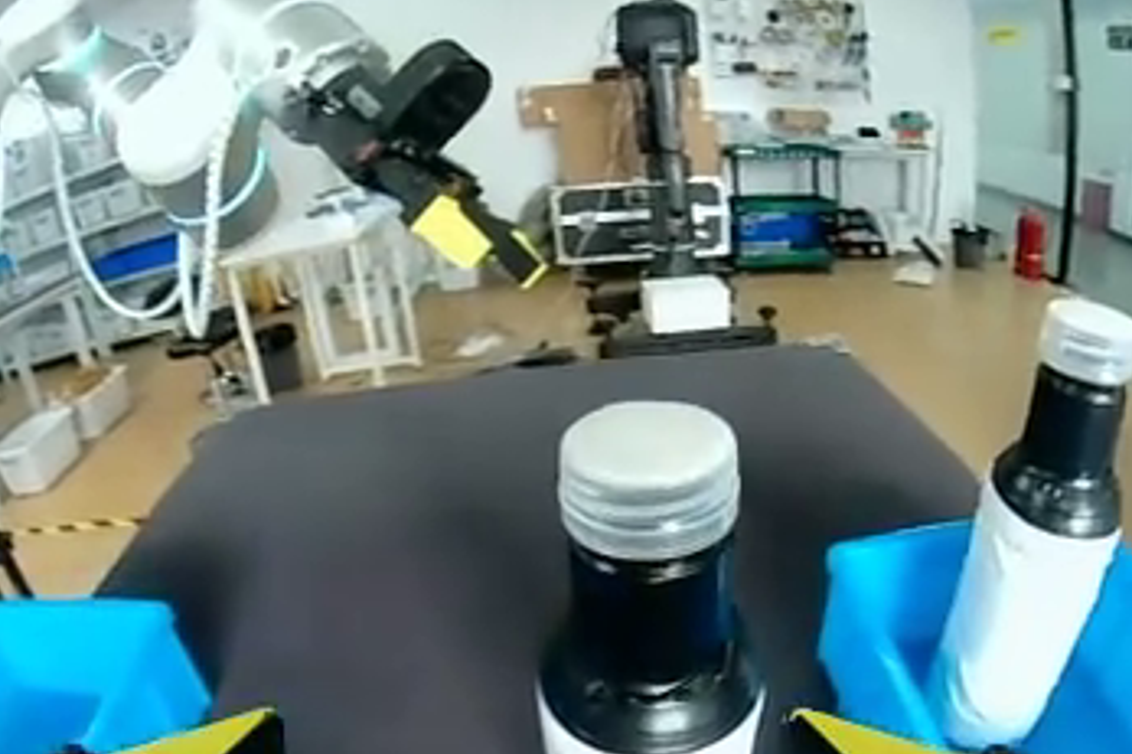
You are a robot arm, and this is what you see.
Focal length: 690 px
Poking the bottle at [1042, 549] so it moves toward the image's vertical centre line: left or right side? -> Right.
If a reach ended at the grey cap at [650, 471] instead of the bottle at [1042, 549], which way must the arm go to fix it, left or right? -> Right.
